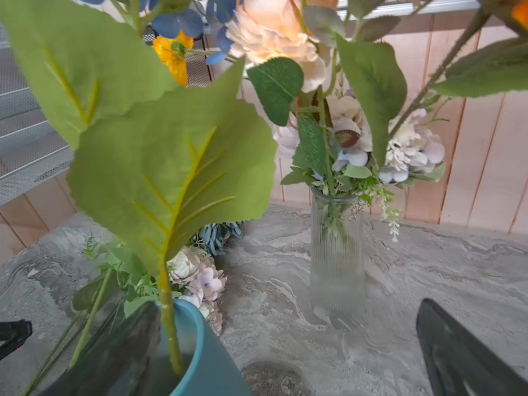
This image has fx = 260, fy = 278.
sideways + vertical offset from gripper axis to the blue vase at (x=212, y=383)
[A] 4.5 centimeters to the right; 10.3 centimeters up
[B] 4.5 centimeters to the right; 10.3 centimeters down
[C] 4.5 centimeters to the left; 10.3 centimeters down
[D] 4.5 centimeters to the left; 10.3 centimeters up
[C]
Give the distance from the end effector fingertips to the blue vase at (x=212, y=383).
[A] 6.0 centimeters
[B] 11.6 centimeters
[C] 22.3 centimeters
[B]
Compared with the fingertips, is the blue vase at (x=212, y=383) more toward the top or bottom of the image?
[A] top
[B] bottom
[B]
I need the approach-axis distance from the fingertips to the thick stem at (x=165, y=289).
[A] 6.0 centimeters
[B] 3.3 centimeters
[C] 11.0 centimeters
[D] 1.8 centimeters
[A]
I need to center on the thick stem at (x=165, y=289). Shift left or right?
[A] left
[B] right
[A]
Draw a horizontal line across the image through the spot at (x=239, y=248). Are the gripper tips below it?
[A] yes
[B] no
[A]
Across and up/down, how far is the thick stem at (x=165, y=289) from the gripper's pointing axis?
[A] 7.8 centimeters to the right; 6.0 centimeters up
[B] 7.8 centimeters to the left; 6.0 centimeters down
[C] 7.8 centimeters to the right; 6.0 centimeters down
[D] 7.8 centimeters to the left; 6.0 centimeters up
[B]
